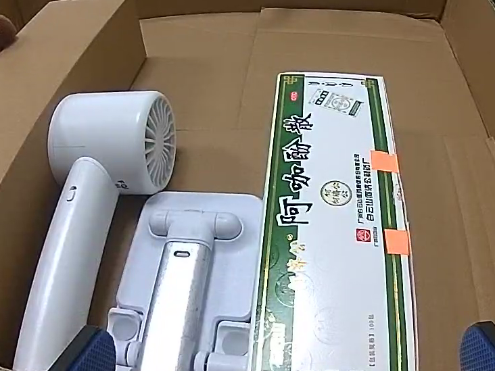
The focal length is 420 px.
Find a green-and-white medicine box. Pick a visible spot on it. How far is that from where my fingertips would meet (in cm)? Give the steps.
Where the fingertips would meet: at (289, 320), depth ≈ 12.9 cm
Green-and-white medicine box: at (333, 238), depth ≈ 16.9 cm
Ahead = object depth − fingertip depth = 16.9 − 12.9 = 4.0 cm
Right of the fingertips ≈ 1.8 cm
Down from the fingertips ≈ -2.3 cm
Total distance = √(ahead² + right² + down²) = √(4.0² + 1.8² + (-2.3)²) = 5.0 cm
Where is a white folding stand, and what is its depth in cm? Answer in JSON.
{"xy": [184, 279], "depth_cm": 17.4}
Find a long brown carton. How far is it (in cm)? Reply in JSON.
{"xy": [29, 117], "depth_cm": 18.0}
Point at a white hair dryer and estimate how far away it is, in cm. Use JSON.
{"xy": [83, 211], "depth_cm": 17.8}
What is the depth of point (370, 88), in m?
0.224
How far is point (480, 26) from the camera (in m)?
0.267
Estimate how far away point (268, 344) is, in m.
0.144
